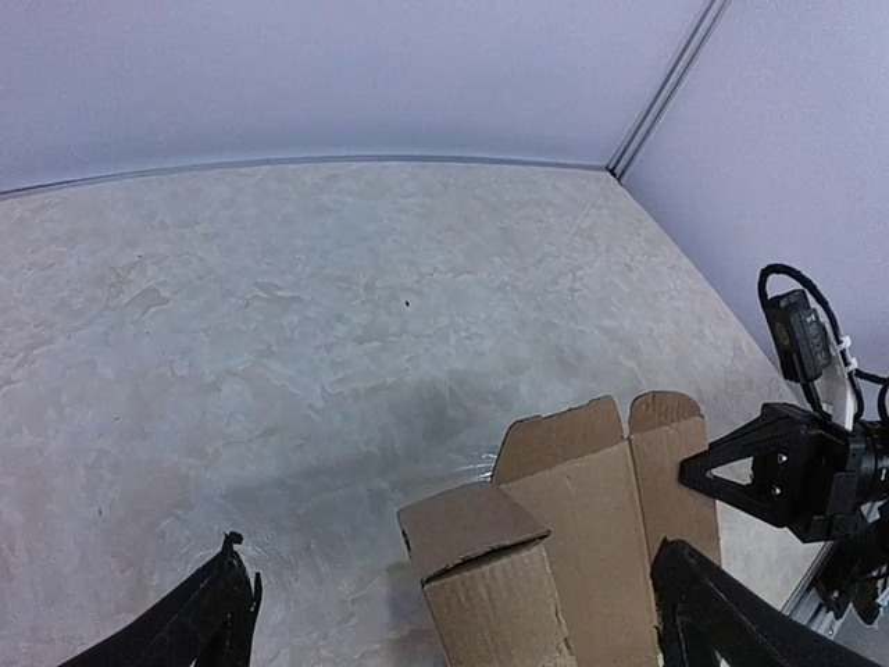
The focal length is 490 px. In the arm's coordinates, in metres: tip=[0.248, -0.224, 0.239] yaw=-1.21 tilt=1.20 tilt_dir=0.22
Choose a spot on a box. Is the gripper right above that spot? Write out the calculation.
Box: at (532, 559)
Spot straight below the gripper: (329, 649)
Gap right in the image ≈ 0.052 m
Gap up in the image ≈ 0.023 m
Image right, in the arm's axes = (cos(yaw), sin(yaw)) = (cos(-1.21), sin(-1.21)) = (0.353, -0.936)
Image up, in the arm's axes = (-sin(yaw), cos(yaw)) = (0.936, 0.353)
Move = gap right × image right + gap up × image up = 0.052 × (0.353, -0.936) + 0.023 × (0.936, 0.353) = (0.040, -0.041) m
Goal = tip + move = (0.248, -0.224) + (0.040, -0.041) = (0.288, -0.265) m
Distance to move = √(0.040² + (-0.041)²) = 0.057 m
Lined up (within 0.02 m)? 0.057 ≥ 0.02, so no
